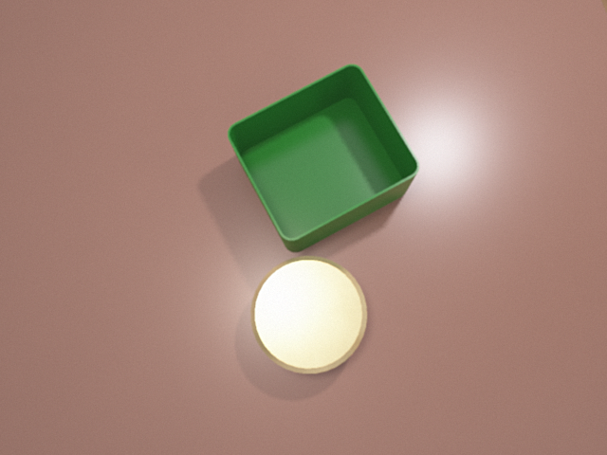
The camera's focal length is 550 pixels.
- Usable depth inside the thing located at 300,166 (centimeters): 5.6
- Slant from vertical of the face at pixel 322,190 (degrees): 90
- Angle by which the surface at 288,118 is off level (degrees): 90
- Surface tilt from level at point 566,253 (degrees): 0
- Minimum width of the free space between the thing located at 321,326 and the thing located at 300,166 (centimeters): 0.8
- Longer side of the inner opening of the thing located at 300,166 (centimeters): 10.9
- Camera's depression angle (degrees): 79
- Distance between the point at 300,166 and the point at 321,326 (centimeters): 13.6
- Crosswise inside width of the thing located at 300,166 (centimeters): 9.5
